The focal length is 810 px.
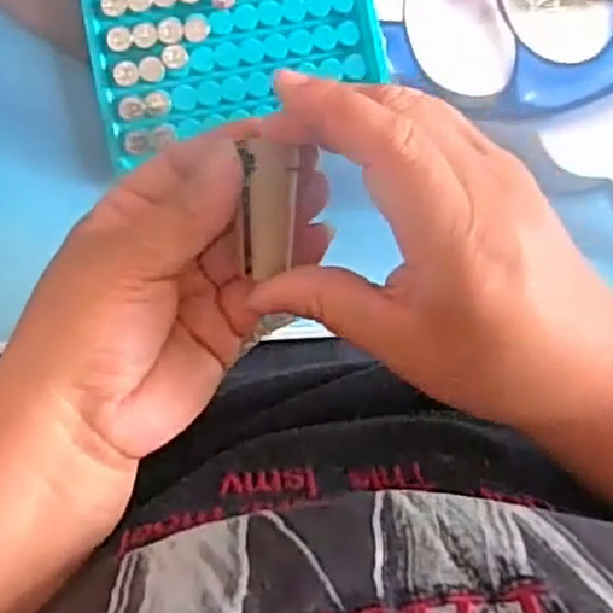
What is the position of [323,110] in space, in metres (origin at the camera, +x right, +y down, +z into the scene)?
(0.005, -0.057, 0.229)

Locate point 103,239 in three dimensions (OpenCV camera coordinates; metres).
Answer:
(-0.072, -0.024, 0.281)

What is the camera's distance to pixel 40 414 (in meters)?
0.260

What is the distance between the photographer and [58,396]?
0.261m

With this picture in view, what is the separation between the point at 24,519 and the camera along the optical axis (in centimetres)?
26.1

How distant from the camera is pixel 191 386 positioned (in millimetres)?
297

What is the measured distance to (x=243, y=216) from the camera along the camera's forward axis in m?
0.287

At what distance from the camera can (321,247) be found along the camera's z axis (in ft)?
1.003

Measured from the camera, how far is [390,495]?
26.9cm

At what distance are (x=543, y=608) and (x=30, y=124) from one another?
27.1cm

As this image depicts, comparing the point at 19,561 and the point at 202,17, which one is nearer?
the point at 19,561

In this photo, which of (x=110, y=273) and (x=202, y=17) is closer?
(x=110, y=273)

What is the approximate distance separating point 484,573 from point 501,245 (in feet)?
0.289

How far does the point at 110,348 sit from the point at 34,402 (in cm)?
2.9

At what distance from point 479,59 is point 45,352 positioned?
0.246m

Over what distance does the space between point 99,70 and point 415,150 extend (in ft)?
0.595

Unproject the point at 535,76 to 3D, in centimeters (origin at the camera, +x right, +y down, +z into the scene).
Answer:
(11.0, -11.3, 39.2)

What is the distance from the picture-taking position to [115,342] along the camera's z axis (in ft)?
0.867

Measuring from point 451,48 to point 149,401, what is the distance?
22.0 centimetres

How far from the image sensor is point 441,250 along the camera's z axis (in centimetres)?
23.7
